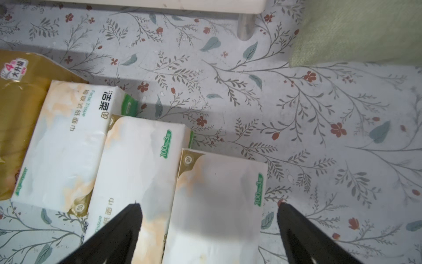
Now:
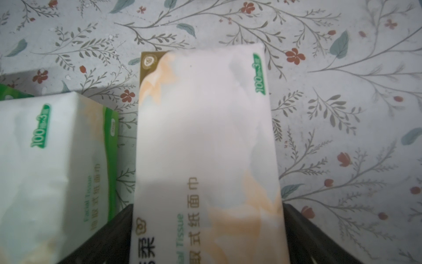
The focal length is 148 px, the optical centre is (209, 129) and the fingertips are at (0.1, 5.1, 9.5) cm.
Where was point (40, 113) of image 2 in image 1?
[166, 136]
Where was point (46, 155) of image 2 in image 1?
[167, 164]
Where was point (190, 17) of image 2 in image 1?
[260, 71]
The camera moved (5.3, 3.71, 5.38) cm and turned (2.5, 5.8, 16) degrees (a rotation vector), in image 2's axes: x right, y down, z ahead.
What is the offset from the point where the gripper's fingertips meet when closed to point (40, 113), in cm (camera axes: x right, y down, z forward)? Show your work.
Same point in image 1: (166, 136)
Lens distortion: small
Corrected for the turn = (166, 136) rotated by (-2.5, -5.8, -16) degrees = (154, 157)
Shift in x = 154 - 40 = 114 px
Pixels from centre = 154 - 209 = -55 px
Depth = (focal length * move right - pixels from centre * move ahead) / shift = (148 * 5.3 - (-55) * 5.38) / 114 = (784.4 - (-295.9)) / 114 = 1080.3 / 114 = 9.5 cm
Right of the camera = (x - centre x) * depth / focal length = (40 - 209) * 9.5 / 148 = -10.8 cm
Down from the camera = (y - centre y) * depth / focal length = (113 - 129) * 9.5 / 148 = -1.0 cm
Offset = (right, down, depth) - fingertips = (-10.8, -1.0, 9.5) - (0.1, 5.1, 9.5) = (-10.9, -6.1, 0.0) cm
Between the fingers? no
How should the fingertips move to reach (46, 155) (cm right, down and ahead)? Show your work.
Same point in image 1: (167, 164)
Lens distortion: small
Corrected for the turn = (167, 164) rotated by (-2.5, -5.8, -16) degrees = (163, 185)
Shift in x = 163 - 46 = 117 px
Pixels from centre = 163 - 209 = -46 px
Depth = (focal length * move right - pixels from centre * move ahead) / shift = (148 * 5.3 - (-46) * 5.38) / 117 = (784.4 - (-247.48)) / 117 = 1031.88 / 117 = 8.8 cm
Right of the camera = (x - centre x) * depth / focal length = (46 - 209) * 8.8 / 148 = -9.7 cm
Down from the camera = (y - centre y) * depth / focal length = (155 - 129) * 8.8 / 148 = 1.5 cm
Offset = (right, down, depth) - fingertips = (-9.7, 1.5, 8.8) - (0.1, 5.1, 9.5) = (-9.8, -3.6, -0.7) cm
Between the fingers? no
